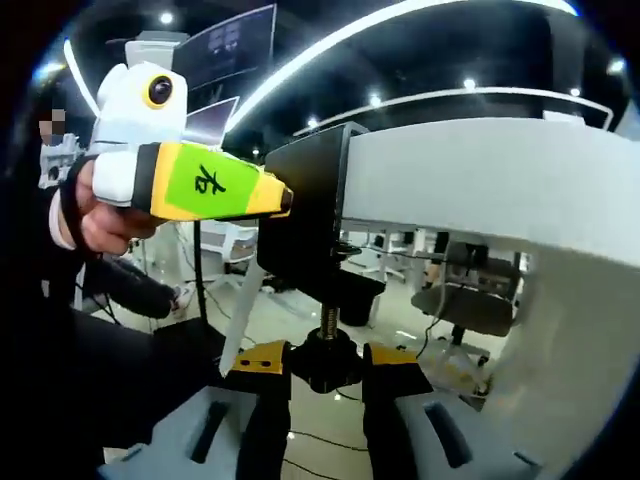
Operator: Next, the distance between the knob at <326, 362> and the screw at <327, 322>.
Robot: 0.019 m
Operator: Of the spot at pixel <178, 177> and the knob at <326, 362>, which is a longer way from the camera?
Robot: The knob at <326, 362>
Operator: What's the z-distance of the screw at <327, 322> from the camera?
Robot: 0.092 m
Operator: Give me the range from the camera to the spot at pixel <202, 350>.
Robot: 0.765 m
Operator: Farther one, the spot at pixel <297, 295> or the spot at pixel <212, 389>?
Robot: The spot at pixel <297, 295>
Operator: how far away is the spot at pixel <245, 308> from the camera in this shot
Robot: 0.664 m
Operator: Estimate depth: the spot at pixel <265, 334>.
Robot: 1.129 m
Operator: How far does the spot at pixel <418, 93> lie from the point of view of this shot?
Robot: 2.423 m
